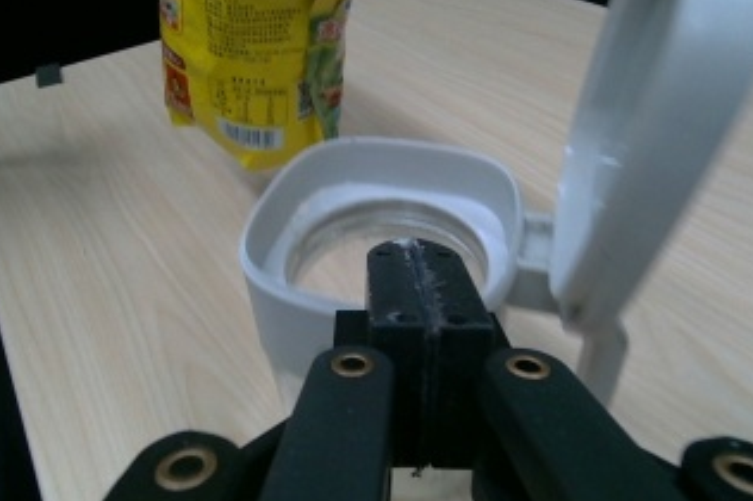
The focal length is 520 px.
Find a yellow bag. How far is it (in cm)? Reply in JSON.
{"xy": [253, 8], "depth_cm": 24.1}
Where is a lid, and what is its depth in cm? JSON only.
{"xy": [697, 13], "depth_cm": 6.6}
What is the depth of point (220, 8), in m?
0.240
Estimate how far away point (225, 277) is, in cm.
27.6
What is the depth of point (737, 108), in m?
0.068
